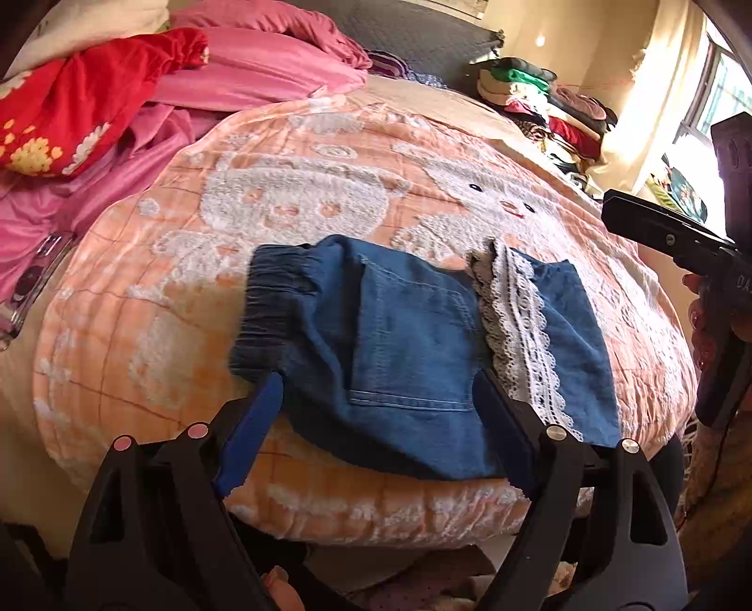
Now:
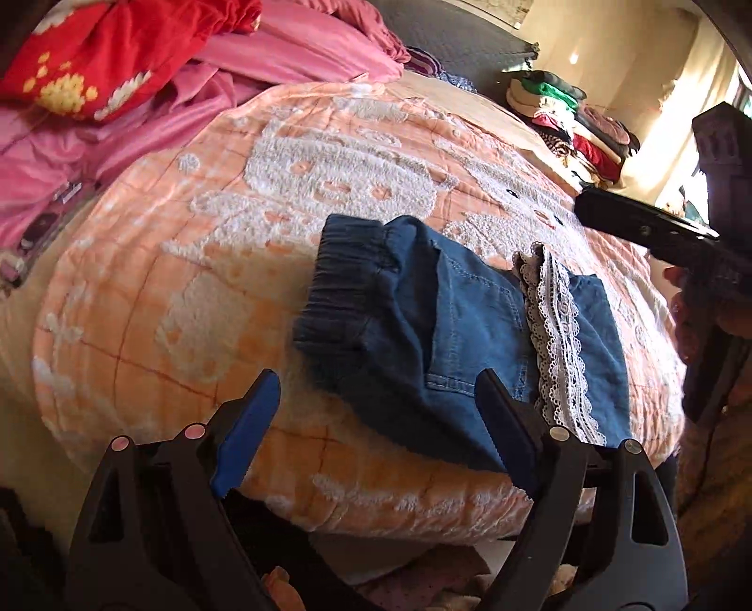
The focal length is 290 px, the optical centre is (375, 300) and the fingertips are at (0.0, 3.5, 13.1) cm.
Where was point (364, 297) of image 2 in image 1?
[284, 323]
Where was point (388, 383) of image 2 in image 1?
[311, 402]
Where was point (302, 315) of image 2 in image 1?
[237, 344]
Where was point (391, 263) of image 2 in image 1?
[310, 287]
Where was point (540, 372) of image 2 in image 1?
[498, 373]
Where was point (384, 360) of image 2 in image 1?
[303, 382]
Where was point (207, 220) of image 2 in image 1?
[166, 261]
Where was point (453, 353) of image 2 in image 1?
[379, 368]
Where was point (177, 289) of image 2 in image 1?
[143, 329]
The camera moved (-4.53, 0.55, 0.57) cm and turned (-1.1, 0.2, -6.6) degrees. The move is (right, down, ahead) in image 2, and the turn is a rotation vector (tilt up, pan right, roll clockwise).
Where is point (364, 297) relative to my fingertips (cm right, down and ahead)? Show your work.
Same point in image 1: (284, 323)
Lens distortion: small
Without the rotation = (284, 323) rotated by (1.1, -0.2, 6.6) degrees = (281, 307)
Parallax in x = 281 - 364 = -83 px
Pixels from centre = 281 - 375 = -94 px
Depth = (focal length * move right - pixels from centre * move ahead) / parallax = (290 * (-4.53) - (-94) * 0.57) / (-83) = (-1313.7 - (-53.58)) / (-83) = -1260.12 / (-83) = 15.2 cm
Right of the camera = (x - centre x) * depth / focal length = (364 - 375) * 15.2 / 290 = -0.6 cm
Down from the camera = (y - centre y) * depth / focal length = (297 - 300) * 15.2 / 290 = -0.2 cm
Offset = (right, down, depth) - fingertips = (-0.6, -0.2, 15.2) - (0.0, 3.5, 13.1) = (-0.6, -3.7, 2.1) cm
Between the fingers? no
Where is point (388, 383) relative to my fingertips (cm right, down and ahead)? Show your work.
Same point in image 1: (311, 402)
Lens distortion: small
Without the rotation = (311, 402) rotated by (1.1, -0.2, 6.6) degrees = (299, 388)
Parallax in x = 299 - 388 = -89 px
Pixels from centre = 299 - 375 = -76 px
Depth = (focal length * move right - pixels from centre * move ahead) / parallax = (290 * (-4.53) - (-76) * 0.57) / (-89) = (-1313.7 - (-43.32)) / (-89) = -1270.38 / (-89) = 14.3 cm
Right of the camera = (x - centre x) * depth / focal length = (388 - 375) * 14.3 / 290 = 0.6 cm
Down from the camera = (y - centre y) * depth / focal length = (383 - 300) * 14.3 / 290 = 4.1 cm
Offset = (right, down, depth) - fingertips = (0.6, 4.1, 14.3) - (0.0, 3.5, 13.1) = (0.6, 0.6, 1.2) cm
Between the fingers? maybe
